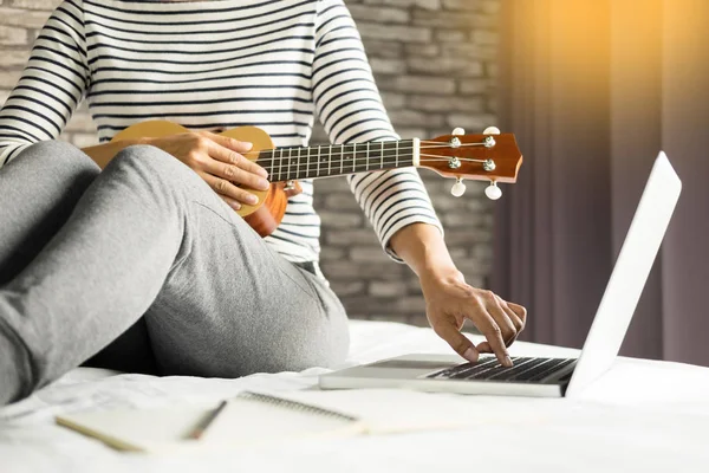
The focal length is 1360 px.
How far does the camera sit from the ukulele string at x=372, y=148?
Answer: It's 154.1cm away.
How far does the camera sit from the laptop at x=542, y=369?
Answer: It's 126.2cm away.
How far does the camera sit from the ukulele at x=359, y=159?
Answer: It's 154.1cm away.
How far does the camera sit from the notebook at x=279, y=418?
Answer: It's 102.5cm away.
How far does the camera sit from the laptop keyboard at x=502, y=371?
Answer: It's 124.6cm away.
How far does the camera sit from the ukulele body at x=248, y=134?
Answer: It's 163.8cm away.
